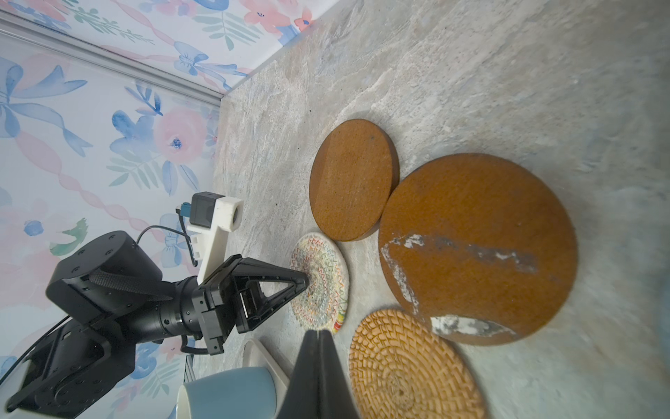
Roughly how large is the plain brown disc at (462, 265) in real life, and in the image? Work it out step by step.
Real size ≈ 10.3 cm
Opposite edges: (419, 319), (536, 177)
Apparent size = √((536 − 419)² + (319 − 177)²) = 184 px
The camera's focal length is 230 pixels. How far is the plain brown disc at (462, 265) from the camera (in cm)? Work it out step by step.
Distance from the camera = focal length × real size ÷ apparent size = 230 × 10.3 ÷ 184 = 12.9 cm
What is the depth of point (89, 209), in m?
0.55
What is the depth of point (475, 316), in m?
0.14
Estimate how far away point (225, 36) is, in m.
0.41
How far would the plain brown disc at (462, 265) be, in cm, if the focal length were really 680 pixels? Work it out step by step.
Distance from the camera = focal length × real size ÷ apparent size = 680 × 10.3 ÷ 184 = 38.1 cm
